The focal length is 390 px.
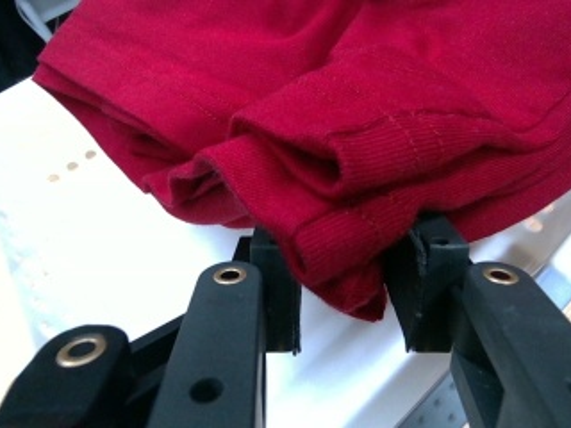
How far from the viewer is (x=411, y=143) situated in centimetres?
7.3

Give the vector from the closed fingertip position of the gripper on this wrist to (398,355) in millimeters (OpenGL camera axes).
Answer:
(36, -60, -67)

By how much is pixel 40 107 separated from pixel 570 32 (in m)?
0.293

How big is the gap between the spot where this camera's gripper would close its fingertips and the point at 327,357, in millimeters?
97

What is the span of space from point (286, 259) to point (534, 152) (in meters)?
0.075

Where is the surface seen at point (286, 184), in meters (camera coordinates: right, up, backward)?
(0.000, 0.006, -0.076)

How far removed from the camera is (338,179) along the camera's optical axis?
0.245 ft

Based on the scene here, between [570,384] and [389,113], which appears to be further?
[389,113]

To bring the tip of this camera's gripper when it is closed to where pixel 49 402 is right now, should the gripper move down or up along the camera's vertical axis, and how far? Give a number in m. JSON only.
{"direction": "down", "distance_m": 0.017}

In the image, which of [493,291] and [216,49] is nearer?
[493,291]

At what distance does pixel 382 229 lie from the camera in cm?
7.5

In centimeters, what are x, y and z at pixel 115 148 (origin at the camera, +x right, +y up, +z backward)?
(-6.8, 2.6, -15.8)

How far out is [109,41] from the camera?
0.169 meters

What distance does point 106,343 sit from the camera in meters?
0.060

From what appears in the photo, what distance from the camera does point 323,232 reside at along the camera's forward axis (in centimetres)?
7.2

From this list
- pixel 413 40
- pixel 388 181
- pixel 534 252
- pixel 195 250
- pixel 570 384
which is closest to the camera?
pixel 570 384

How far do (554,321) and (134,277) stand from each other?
0.223 metres

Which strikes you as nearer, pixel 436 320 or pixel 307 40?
pixel 436 320

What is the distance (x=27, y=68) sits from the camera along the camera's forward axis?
1.862m

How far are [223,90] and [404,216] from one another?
0.087 meters

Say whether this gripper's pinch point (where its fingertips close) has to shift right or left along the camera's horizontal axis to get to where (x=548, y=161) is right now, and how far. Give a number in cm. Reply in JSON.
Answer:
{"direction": "right", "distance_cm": 5.7}

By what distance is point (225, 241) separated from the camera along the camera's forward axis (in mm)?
238

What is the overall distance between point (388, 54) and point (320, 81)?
0.067ft

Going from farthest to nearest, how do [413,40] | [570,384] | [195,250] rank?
[195,250] → [413,40] → [570,384]

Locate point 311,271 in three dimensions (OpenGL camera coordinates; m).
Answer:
(0.005, -0.011, -0.073)

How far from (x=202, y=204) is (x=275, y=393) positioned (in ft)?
0.380

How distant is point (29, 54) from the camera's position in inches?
72.31
